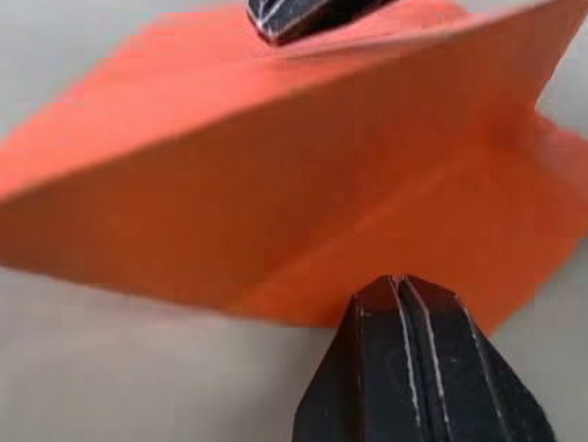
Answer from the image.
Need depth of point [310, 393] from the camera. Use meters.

Looks like 0.065 m.

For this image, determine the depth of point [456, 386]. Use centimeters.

Around 6.1 cm.

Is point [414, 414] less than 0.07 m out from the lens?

yes

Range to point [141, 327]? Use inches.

Looks like 4.1 in.

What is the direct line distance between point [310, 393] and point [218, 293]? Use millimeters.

~43 mm

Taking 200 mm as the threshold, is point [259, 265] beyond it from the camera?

no

